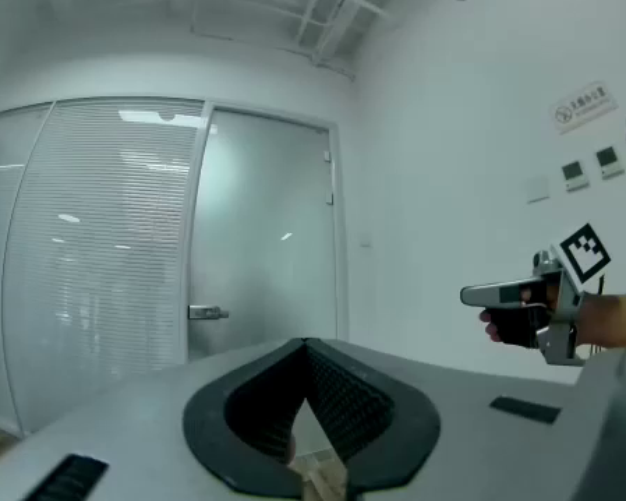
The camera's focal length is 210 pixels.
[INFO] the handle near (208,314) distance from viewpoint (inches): 39.8
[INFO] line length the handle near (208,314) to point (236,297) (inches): 6.8
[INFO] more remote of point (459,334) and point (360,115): point (360,115)
